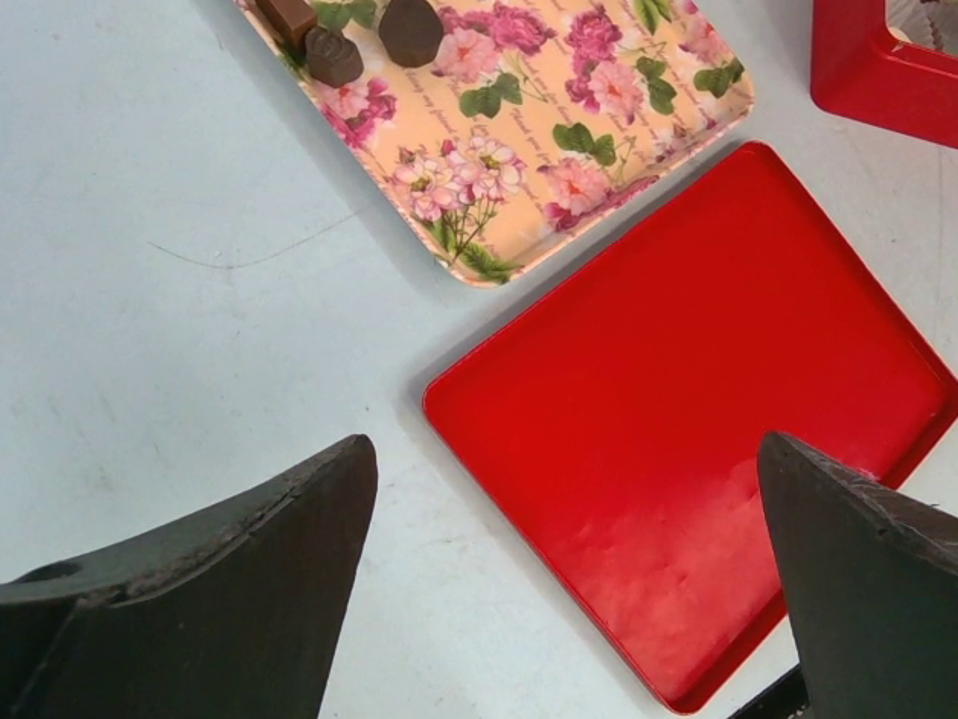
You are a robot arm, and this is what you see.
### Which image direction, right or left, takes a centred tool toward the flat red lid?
right

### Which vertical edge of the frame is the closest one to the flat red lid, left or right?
right

